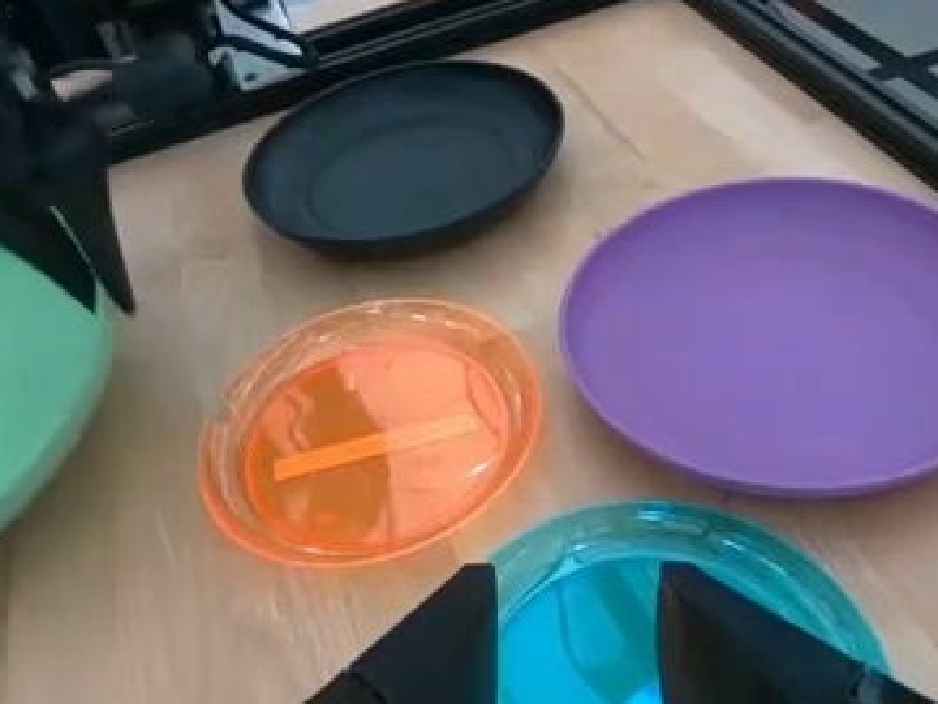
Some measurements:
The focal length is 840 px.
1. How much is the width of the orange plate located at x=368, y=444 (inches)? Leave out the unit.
6
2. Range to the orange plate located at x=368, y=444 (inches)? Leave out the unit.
15
